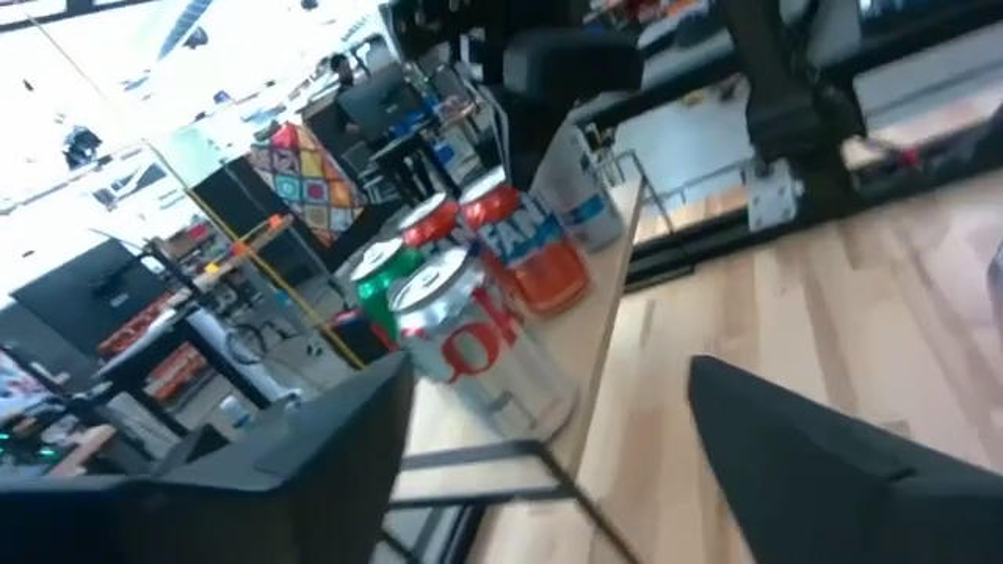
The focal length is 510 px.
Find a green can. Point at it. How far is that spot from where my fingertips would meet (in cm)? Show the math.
Where the fingertips would meet: at (553, 375), depth ≈ 11.0 cm
Green can: at (392, 260), depth ≈ 40.5 cm
Ahead = object depth − fingertip depth = 40.5 − 11.0 = 29.5 cm
Right of the fingertips ≈ -10.0 cm
Down from the fingertips ≈ -4.0 cm
Distance = √(ahead² + right² + down²) = √(29.5² + (-10.0)² + (-4.0)²) = 31.4 cm
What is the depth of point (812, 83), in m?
0.507
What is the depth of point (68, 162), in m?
3.646
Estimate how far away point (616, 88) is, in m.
0.242
